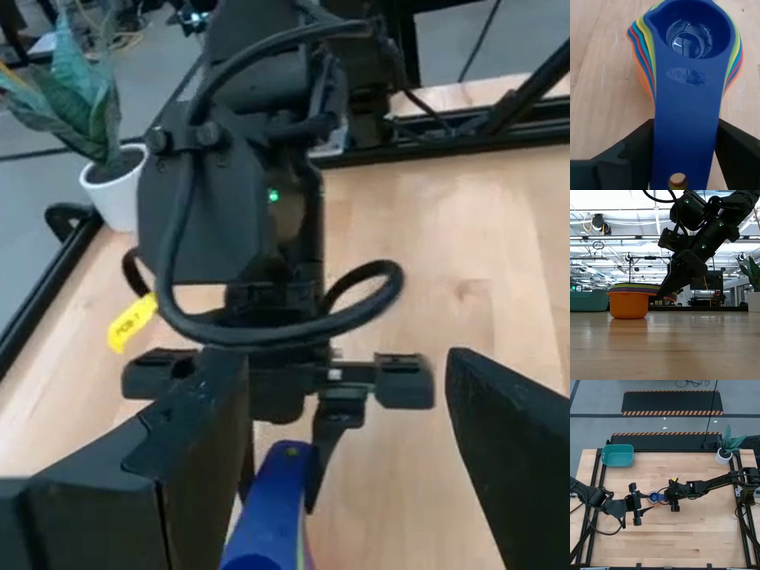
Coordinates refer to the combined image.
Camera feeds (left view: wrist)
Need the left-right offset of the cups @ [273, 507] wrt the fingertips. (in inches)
left by 1.1 inches
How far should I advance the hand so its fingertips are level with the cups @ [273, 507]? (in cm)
approx. 14.8 centimeters
